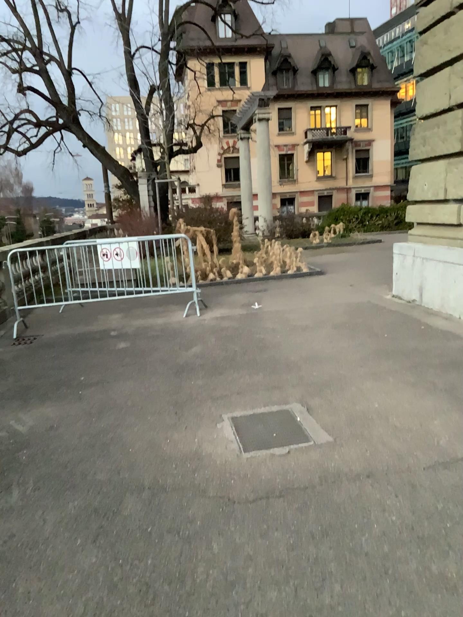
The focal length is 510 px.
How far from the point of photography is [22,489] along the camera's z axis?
2.85m

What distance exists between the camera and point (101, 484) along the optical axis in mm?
2818

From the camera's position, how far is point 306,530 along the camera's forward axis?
2254mm

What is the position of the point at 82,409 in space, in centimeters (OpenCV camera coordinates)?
(-114, 83, 394)

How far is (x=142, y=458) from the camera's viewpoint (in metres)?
3.08

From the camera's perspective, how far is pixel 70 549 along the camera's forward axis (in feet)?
7.48

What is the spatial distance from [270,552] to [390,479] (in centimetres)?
80

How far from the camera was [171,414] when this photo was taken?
3705 mm

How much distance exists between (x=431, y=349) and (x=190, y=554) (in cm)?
322

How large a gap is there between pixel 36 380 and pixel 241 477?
2760mm

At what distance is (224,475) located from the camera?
2793 mm

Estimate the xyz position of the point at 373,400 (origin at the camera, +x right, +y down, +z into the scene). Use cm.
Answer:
(101, 69, 360)

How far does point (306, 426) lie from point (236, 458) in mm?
566

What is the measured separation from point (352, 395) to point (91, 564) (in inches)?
86.5

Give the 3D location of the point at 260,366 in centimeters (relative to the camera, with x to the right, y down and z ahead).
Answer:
(27, 58, 461)

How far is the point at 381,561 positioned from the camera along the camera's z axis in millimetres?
2023

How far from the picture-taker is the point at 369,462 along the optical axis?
277cm
